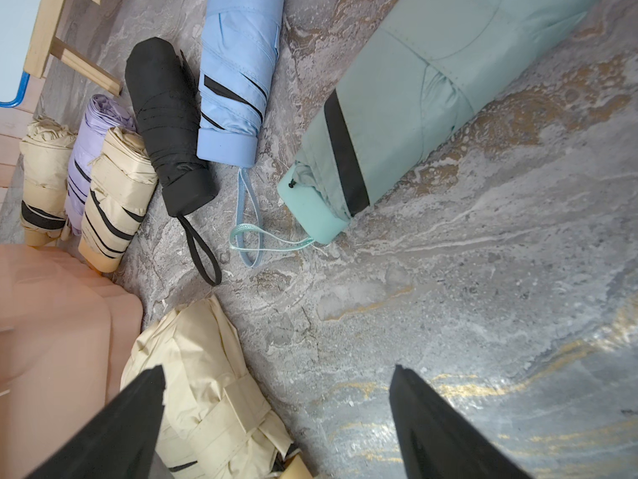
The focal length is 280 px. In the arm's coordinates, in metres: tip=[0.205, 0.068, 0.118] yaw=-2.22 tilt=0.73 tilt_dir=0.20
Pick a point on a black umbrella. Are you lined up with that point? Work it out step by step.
Black umbrella: at (159, 81)
Spot straight below the gripper: (374, 305)
Error right in the image ≈ -0.183 m
Error up in the image ≈ 0.168 m
Image right, in the arm's axes = (cos(yaw), sin(yaw)) = (cos(-2.22), sin(-2.22)) = (-0.605, -0.797)
Image up, in the arm's axes = (-sin(yaw), cos(yaw)) = (0.797, -0.605)
Move = error right * image right + error up * image up = -0.183 * (-0.605, -0.797) + 0.168 * (0.797, -0.605) = (0.245, 0.044) m
Goal = tip + move = (0.205, 0.068) + (0.245, 0.044) = (0.450, 0.112) m
Length of the move = sqrt(0.245^2 + 0.044^2) = 0.249 m
Lined up (within 0.02 m)? 0.249 >= 0.02, so no
